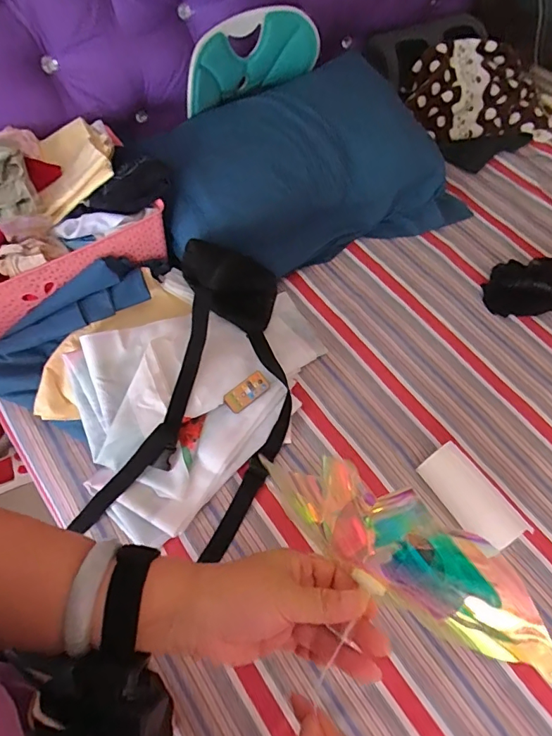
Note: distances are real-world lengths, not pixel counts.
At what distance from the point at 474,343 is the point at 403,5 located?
0.873 meters

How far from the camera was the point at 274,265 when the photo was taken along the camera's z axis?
37.26 inches

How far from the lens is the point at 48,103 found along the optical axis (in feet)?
2.853

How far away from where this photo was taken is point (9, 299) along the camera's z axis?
29.42 inches

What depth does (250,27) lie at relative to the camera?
2.945 ft

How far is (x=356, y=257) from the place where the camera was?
1.012 metres

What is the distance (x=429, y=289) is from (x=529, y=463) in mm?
399

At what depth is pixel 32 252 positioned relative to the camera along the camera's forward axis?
0.724 m

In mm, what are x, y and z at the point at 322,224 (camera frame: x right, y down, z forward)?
(98, -307, 967)

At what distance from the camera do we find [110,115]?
3.079 ft

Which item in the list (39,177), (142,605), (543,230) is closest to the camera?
(142,605)

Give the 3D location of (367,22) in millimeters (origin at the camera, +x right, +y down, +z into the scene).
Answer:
(225, -847, 1110)

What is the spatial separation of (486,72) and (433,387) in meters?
0.836

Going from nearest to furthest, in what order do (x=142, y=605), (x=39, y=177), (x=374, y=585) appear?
1. (x=142, y=605)
2. (x=374, y=585)
3. (x=39, y=177)

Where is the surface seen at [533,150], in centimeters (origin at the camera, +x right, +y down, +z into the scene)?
(64.7, -54.6, 113.9)

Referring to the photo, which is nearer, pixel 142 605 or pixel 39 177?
pixel 142 605

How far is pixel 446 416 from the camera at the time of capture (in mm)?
877

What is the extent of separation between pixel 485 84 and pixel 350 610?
1.286m

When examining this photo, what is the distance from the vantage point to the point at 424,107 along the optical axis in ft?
3.707

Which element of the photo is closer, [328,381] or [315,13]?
[328,381]

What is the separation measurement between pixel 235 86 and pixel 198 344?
0.617m

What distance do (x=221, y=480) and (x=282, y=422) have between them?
0.145m

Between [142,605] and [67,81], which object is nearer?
[142,605]
